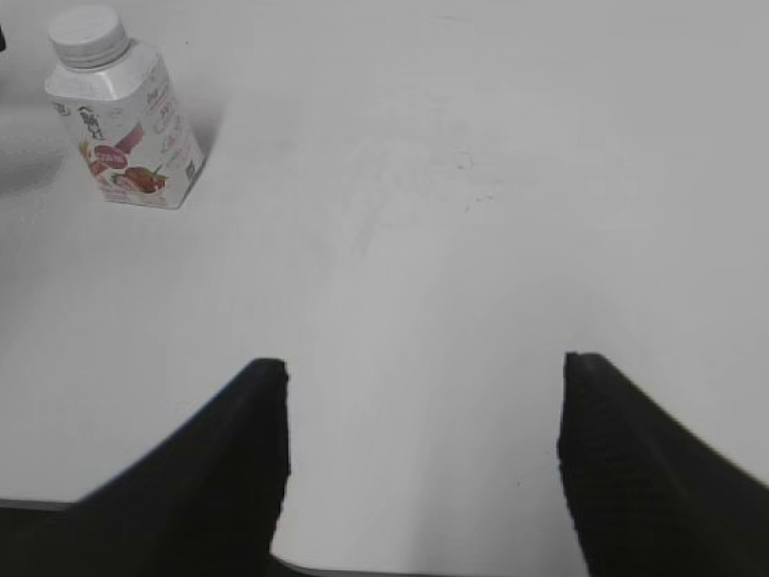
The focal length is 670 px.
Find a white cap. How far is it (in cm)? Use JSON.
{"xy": [89, 36], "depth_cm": 37.4}
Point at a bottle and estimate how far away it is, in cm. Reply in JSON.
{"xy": [110, 91], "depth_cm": 38.8}
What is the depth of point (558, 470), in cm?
34.8
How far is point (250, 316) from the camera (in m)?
0.408
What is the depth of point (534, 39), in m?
0.564
